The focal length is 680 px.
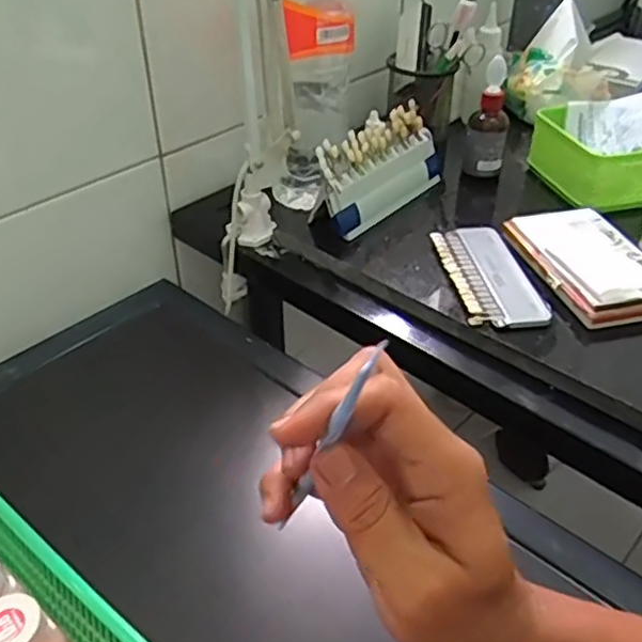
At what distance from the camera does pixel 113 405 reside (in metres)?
0.602

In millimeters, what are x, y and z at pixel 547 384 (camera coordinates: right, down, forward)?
(175, 49, 528)

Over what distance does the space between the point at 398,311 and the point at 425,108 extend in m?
0.347

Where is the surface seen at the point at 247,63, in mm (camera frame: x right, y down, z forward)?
(-65, -228, 603)

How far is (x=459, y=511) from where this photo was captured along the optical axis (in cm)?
27.2

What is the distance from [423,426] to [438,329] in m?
0.313

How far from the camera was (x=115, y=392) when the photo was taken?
1.978ft

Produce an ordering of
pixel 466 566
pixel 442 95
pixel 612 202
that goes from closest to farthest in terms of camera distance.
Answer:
1. pixel 466 566
2. pixel 612 202
3. pixel 442 95

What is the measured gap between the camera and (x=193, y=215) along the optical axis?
0.749m

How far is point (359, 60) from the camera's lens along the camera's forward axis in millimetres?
1064

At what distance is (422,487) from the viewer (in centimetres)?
27.6

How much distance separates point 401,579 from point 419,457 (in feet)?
0.155

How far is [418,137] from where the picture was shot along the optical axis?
733 mm

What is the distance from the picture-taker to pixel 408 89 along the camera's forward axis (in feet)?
2.722

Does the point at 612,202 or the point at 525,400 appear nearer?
the point at 525,400

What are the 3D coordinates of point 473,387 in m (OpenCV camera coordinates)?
(0.120, 0.052, 0.536)

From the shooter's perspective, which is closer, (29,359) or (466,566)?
(466,566)

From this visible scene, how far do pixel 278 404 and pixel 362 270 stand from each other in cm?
14.2

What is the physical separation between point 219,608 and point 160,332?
244 millimetres

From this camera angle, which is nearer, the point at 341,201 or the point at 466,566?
the point at 466,566

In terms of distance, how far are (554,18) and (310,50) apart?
413 millimetres

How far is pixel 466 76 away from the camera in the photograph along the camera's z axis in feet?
2.990

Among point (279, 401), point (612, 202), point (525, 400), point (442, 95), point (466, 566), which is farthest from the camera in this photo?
point (442, 95)
